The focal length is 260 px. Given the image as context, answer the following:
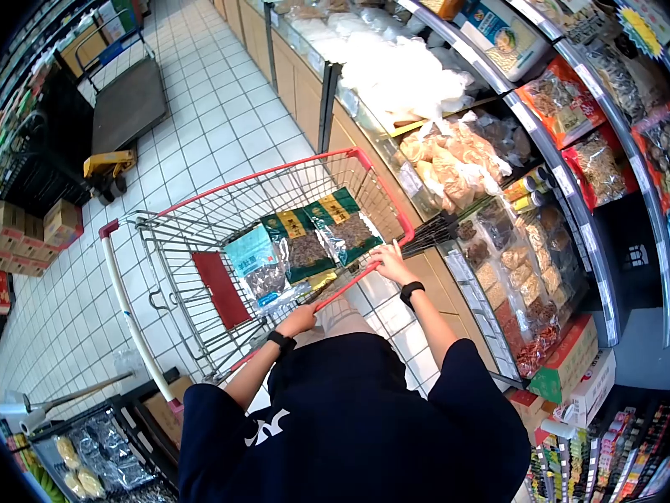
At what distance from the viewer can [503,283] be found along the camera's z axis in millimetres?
777

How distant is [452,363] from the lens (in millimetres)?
361

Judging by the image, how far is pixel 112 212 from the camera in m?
1.45

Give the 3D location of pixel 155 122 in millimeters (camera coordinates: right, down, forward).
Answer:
(-1555, -1088, 1598)

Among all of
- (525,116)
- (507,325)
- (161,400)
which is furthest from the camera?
(161,400)

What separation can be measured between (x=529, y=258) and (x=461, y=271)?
353 millimetres

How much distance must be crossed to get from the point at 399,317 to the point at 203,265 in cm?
115.8

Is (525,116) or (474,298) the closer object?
(525,116)

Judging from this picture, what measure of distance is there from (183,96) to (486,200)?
2.39m

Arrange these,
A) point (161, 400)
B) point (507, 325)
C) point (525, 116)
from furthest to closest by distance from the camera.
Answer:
point (161, 400) > point (507, 325) > point (525, 116)

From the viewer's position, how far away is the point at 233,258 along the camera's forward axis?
3.078 ft

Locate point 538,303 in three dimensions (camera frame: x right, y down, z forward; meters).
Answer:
(0.785, 0.208, 0.758)

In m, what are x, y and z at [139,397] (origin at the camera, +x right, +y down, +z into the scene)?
(-0.921, 0.679, 0.790)

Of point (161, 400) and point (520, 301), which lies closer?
point (520, 301)

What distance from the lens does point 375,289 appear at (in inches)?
60.68

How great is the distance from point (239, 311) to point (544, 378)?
48.98 inches

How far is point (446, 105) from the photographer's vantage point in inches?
30.37

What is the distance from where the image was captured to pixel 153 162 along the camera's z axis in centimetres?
152.9

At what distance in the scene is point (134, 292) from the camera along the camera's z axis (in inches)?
53.86

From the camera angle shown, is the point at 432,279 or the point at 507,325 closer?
the point at 507,325

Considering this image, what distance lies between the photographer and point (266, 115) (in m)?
1.67

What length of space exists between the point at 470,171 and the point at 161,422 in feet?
5.33

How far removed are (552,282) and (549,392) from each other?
50.0 centimetres
